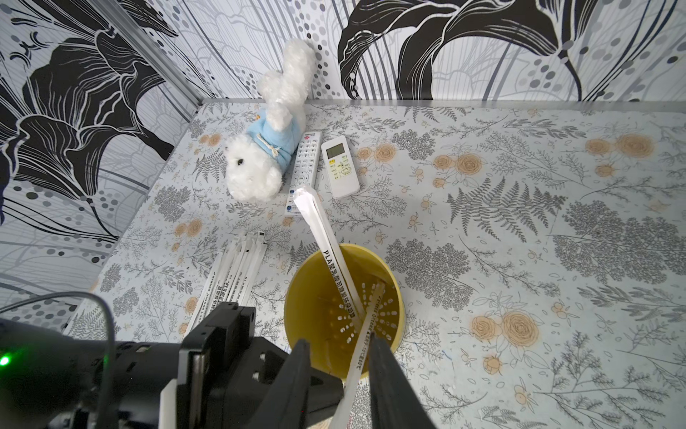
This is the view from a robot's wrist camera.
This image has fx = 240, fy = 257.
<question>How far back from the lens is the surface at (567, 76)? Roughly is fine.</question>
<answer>39 cm</answer>
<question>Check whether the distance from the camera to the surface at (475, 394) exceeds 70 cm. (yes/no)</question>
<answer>No</answer>
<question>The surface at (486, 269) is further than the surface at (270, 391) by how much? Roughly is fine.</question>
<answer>27 cm</answer>
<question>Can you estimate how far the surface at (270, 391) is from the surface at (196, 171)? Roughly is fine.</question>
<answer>66 cm</answer>
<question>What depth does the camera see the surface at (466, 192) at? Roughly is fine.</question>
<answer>39 cm</answer>
